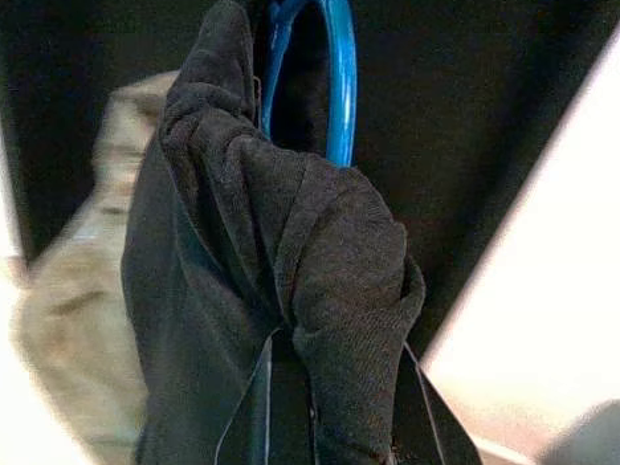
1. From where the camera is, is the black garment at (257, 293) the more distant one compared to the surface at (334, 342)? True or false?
true
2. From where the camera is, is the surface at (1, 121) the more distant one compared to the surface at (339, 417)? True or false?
true
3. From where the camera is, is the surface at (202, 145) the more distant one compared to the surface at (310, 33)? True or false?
false
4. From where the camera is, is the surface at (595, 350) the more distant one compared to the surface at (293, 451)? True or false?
true
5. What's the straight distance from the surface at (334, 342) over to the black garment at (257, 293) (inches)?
1.3
